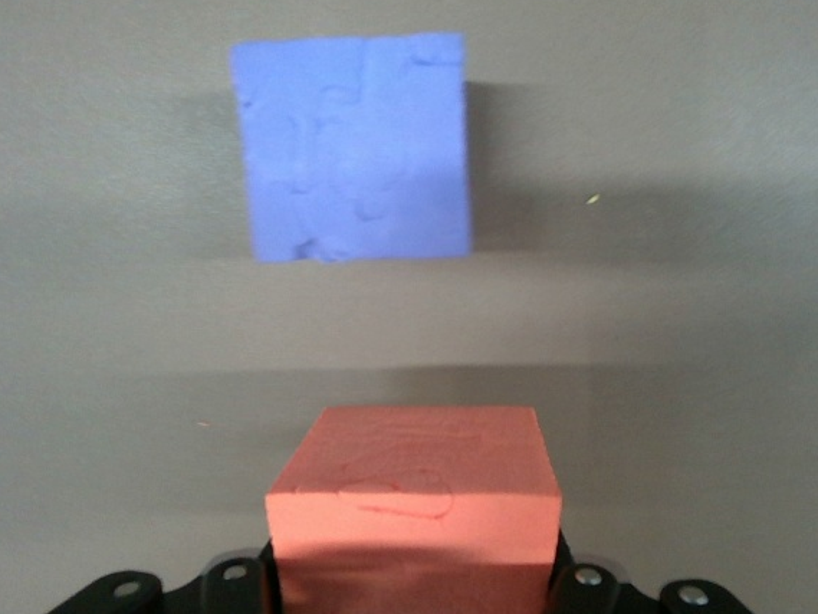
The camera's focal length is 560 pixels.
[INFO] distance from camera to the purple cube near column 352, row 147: 15.2 centimeters
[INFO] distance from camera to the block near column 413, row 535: 11.9 centimeters
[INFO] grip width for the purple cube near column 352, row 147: 6.1 centimeters
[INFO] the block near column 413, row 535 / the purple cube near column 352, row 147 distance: 10.2 centimeters
